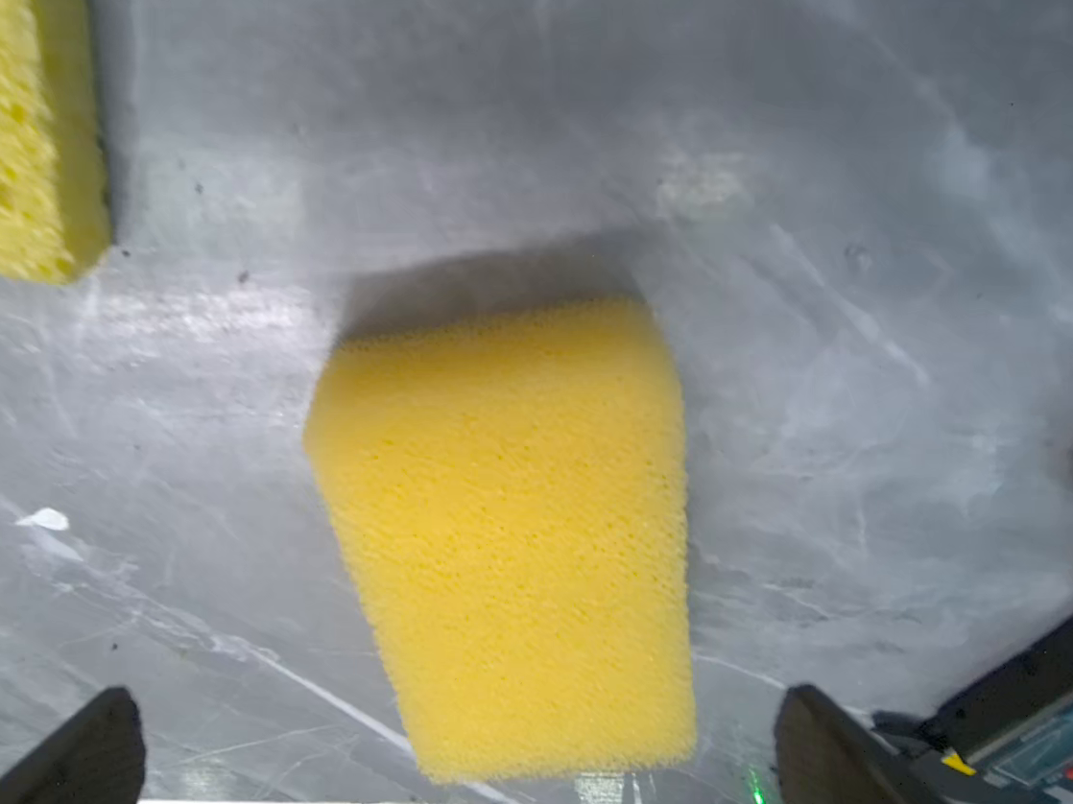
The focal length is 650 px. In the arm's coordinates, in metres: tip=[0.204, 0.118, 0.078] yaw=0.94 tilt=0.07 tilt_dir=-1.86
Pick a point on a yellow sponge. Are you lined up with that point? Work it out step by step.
Yellow sponge: pixel (514, 531)
Spot straight below the gripper: (462, 520)
Offset right in the picture ≈ 0.010 m
Offset up in the picture ≈ -0.002 m
Picture right, in the arm's axes = (cos(yaw), sin(yaw)) = (cos(0.94), sin(0.94)) = (0.590, 0.808)
Picture up, in the arm's axes = (-sin(yaw), cos(yaw)) = (-0.808, 0.590)
Move = offset right × picture right + offset up × picture up = 0.010 × (0.590, 0.808) + (-0.002) × (-0.808, 0.590) = (0.008, 0.007) m
New position = tip + move = (0.204, 0.118) + (0.008, 0.007) = (0.212, 0.125) m
Length of the move = √(0.008² + 0.007²) = 0.011 m
Lined up (within 0.02 m)? 0.011 < 0.02, so yes
